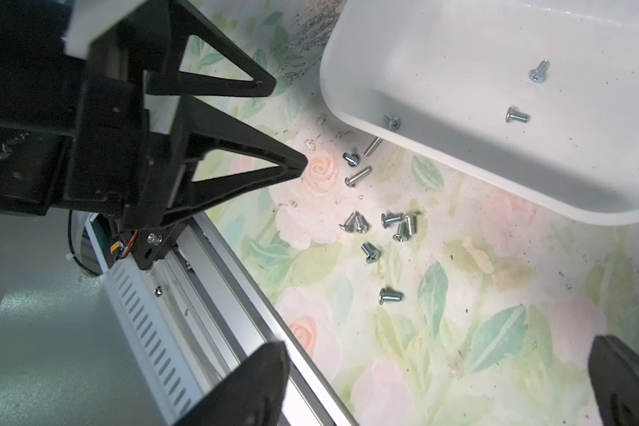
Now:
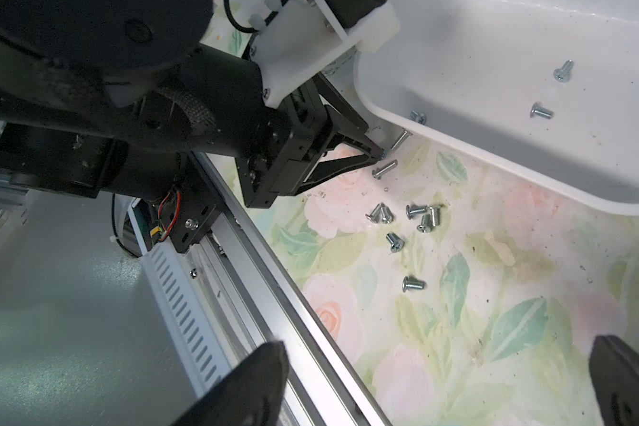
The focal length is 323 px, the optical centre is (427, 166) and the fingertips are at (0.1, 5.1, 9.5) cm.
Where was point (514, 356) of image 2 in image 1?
[494, 367]
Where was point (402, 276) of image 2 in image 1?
[379, 288]
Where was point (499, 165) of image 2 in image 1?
[473, 175]
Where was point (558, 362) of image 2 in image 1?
[539, 371]
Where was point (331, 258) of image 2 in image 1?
[305, 271]
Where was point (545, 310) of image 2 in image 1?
[525, 318]
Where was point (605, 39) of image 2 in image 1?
[580, 38]
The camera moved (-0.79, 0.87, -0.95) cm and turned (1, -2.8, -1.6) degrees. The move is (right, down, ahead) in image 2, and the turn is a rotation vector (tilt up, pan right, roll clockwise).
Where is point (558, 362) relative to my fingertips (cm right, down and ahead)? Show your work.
In image 1: (539, 371)
Lens distortion: small
With the camera's turn undone = (539, 371) rotated by (-1, 2.8, 1.6) degrees = (552, 386)
Disparity in y = 386 − 362 = 24 px
Pixels from centre = 386 − 166 = 220 px
Depth = (focal length × move down − pixels from centre × move ahead) / disparity = (323 × 0.87 − 220 × (-0.95)) / 24 = (281.01 − (-209)) / 24 = 490.01 / 24 = 20.4 cm
Right of the camera ≈ 8.3 cm
Down from the camera ≈ 11.5 cm
From the fingertips = (right, down, depth) − fingertips = (8.3, 11.5, 20.4) − (0.1, 5.1, 9.5) = (8.2, 6.4, 10.9) cm
Between the fingers? no
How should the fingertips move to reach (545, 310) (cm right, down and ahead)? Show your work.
In image 1: (525, 318)
Lens distortion: small
With the camera's turn undone = (525, 318) rotated by (-1, 2.8, 1.6) degrees = (539, 330)
Disparity in y = 330 − 310 = 20 px
Pixels from centre = 330 − 166 = 164 px
Depth = (focal length × move down − pixels from centre × move ahead) / disparity = (323 × 0.87 − 164 × (-0.95)) / 20 = (281.01 − (-155.8)) / 20 = 436.81 / 20 = 21.8 cm
Right of the camera ≈ 8.0 cm
Down from the camera ≈ 9.1 cm
From the fingertips = (right, down, depth) − fingertips = (8.0, 9.1, 21.8) − (0.1, 5.1, 9.5) = (7.9, 4.0, 12.3) cm
Between the fingers? no
